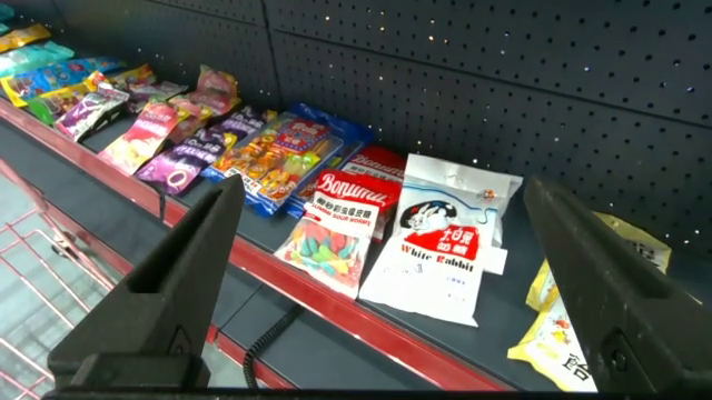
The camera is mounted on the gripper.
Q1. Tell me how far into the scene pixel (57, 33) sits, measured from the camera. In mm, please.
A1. 1077 mm

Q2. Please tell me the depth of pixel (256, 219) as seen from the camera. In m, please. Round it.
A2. 0.53 m

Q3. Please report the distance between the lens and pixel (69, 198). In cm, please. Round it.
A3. 114 cm

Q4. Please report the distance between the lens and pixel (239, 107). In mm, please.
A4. 763 mm

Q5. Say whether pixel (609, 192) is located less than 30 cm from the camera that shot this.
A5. no

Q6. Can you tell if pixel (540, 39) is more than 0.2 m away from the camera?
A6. yes

